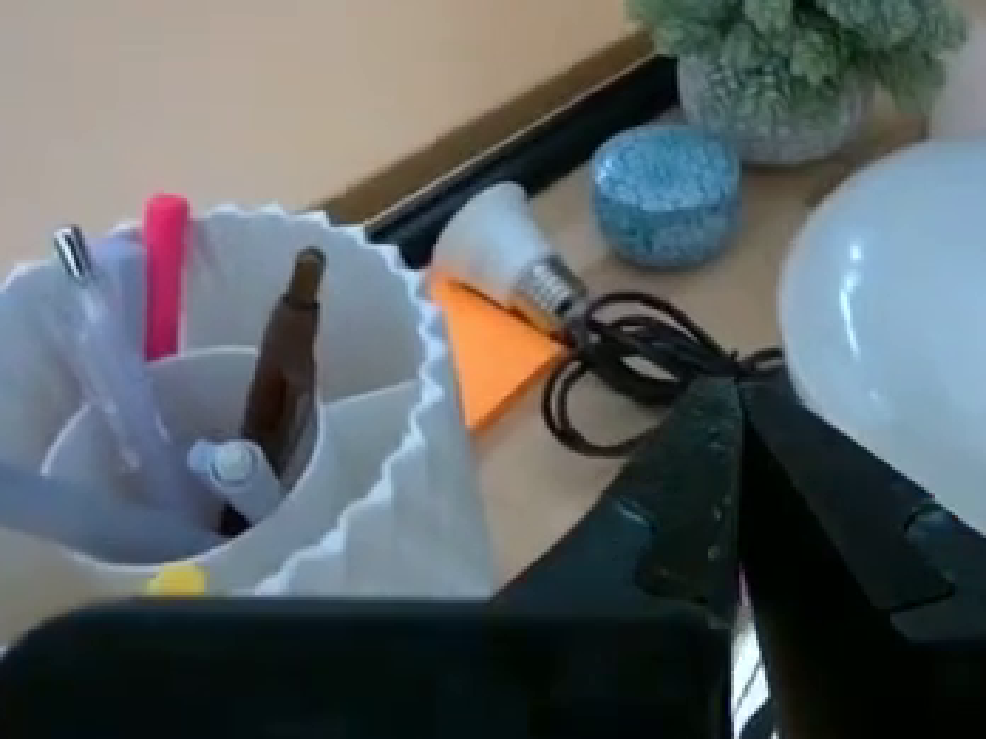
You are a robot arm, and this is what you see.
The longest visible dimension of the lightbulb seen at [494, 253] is 5.8 cm.
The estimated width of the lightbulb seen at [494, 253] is 3.4 cm.
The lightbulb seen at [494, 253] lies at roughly 34.8 cm from the camera.
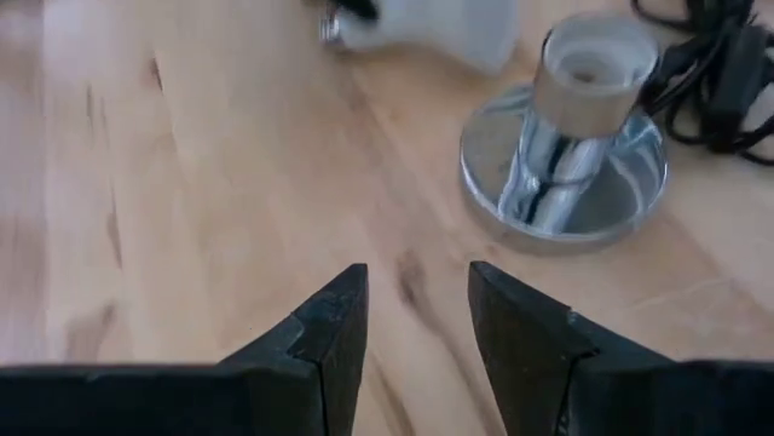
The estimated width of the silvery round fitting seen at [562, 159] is 9.8 cm.
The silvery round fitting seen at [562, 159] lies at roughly 17.0 cm from the camera.
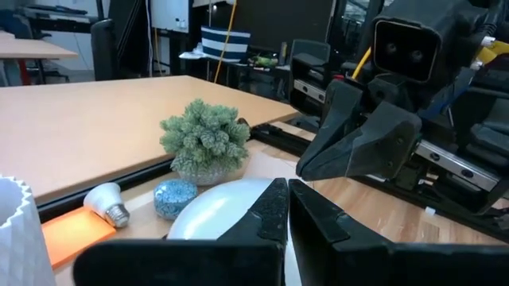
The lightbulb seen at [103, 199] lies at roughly 34.3 cm from the camera.
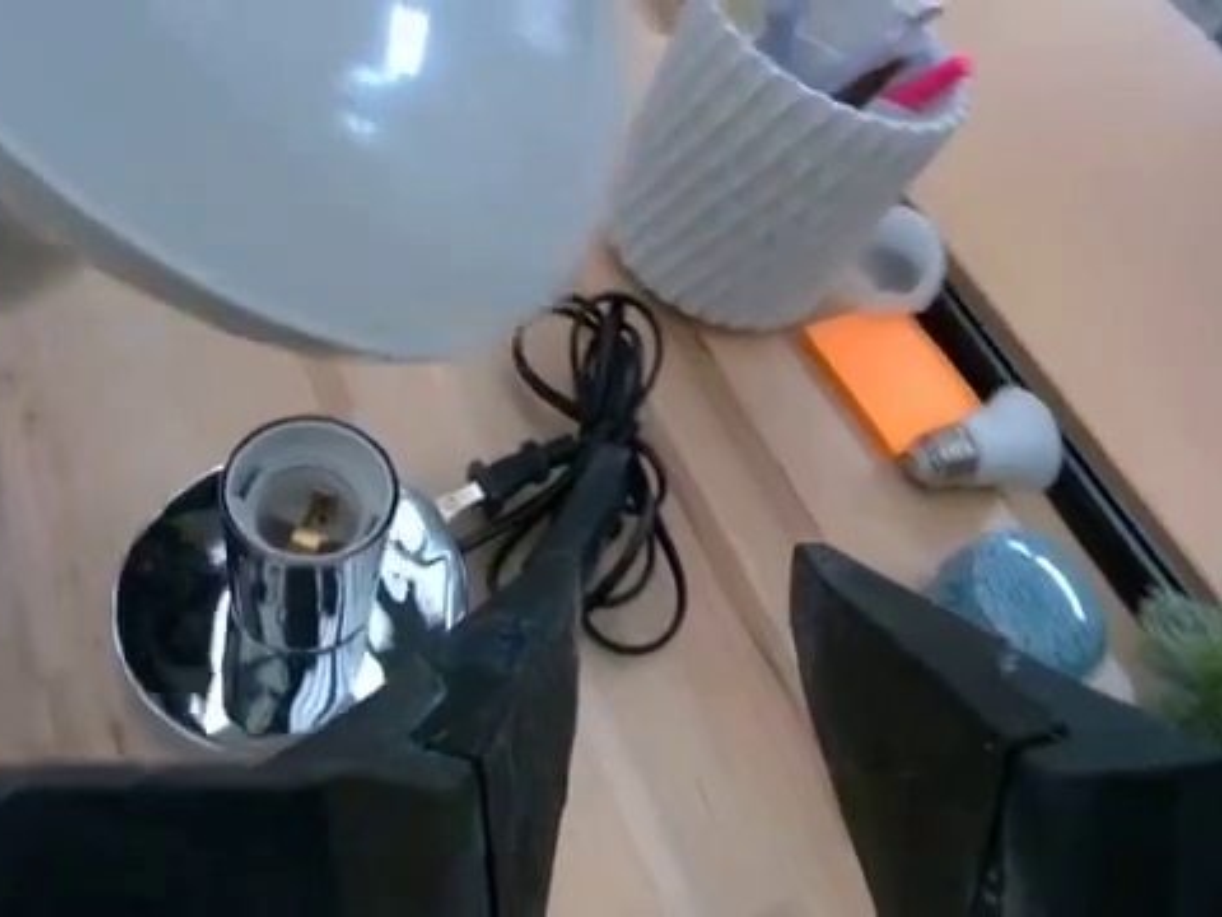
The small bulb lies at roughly 36.3 cm from the camera.
